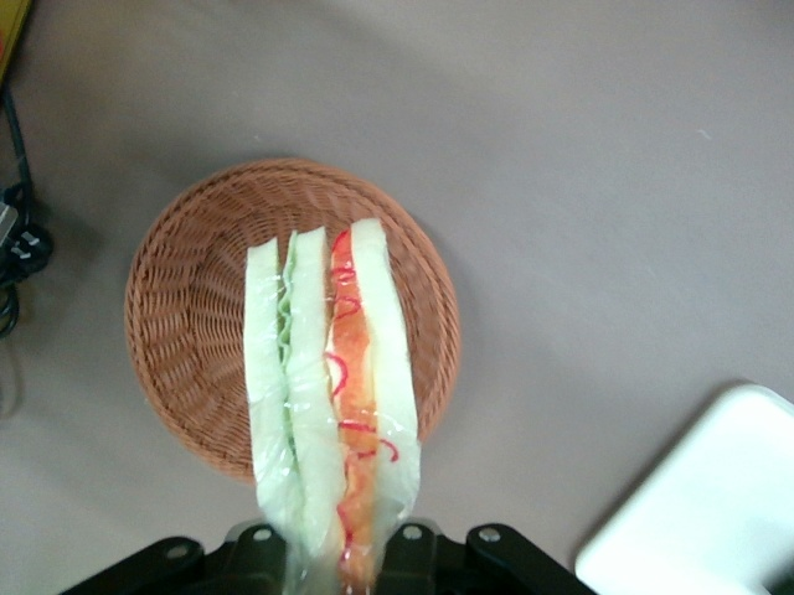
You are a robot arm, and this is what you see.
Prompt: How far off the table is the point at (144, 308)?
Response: Its height is 5 cm.

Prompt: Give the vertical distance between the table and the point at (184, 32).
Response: It's 0 cm up.

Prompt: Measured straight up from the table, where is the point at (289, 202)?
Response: Its height is 2 cm.

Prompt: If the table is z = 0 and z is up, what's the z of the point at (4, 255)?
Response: Its height is 4 cm.

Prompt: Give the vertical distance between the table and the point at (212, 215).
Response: It's 3 cm up.

